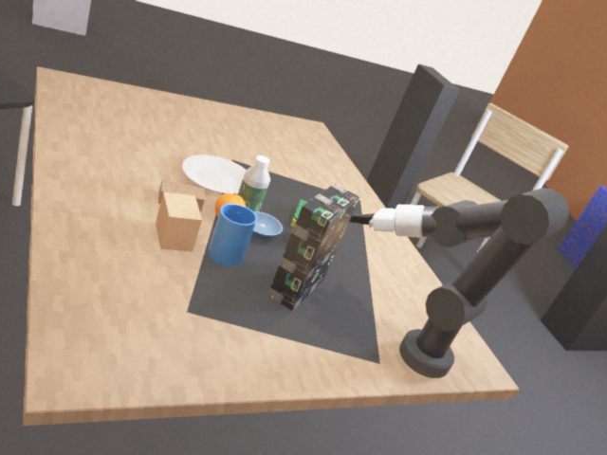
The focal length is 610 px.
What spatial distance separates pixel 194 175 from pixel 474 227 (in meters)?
0.73

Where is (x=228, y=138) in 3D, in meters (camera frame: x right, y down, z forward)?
(-0.222, -0.262, 1.813)

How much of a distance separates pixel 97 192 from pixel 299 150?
0.73 m

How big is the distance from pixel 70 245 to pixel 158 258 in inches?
6.49

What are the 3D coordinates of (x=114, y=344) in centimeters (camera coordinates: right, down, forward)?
(-30.8, 19.1, 100.9)

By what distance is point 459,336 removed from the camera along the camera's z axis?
1352 mm

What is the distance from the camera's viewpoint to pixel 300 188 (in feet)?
5.58

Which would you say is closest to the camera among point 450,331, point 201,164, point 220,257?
point 450,331

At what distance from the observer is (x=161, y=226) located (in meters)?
1.27

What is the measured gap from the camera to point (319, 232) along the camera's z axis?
114.2 cm

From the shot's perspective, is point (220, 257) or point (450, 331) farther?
point (220, 257)

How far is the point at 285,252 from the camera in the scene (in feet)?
3.90

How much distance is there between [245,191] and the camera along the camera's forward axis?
1432 mm

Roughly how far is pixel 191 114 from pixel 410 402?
1126mm

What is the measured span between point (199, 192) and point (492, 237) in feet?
2.25

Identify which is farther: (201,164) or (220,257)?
(201,164)

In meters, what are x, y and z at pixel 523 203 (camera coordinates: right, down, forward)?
(0.364, -0.040, 0.997)

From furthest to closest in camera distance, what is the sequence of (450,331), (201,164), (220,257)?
(201,164) > (220,257) > (450,331)

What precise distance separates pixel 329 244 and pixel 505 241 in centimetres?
34.7

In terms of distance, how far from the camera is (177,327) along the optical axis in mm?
1089

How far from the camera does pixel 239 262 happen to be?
1301 millimetres

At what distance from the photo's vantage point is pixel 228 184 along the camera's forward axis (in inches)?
61.96
